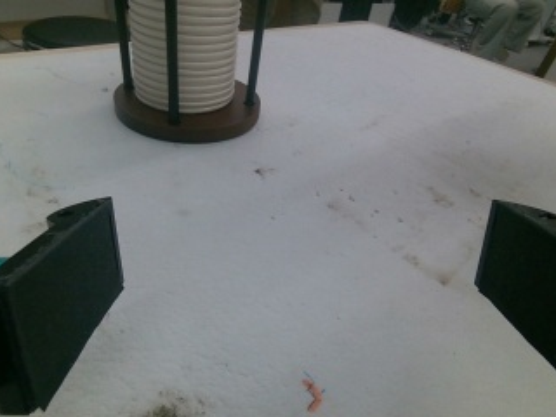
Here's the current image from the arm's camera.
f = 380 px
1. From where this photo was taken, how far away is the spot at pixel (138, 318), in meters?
0.137 m
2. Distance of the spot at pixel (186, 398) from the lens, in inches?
4.6 in
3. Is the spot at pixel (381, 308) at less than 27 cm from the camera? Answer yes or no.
Yes
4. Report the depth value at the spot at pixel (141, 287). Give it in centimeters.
14.8 cm
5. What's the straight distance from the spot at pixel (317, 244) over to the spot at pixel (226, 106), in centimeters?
13.5 cm
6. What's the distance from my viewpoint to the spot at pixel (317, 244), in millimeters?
188 mm
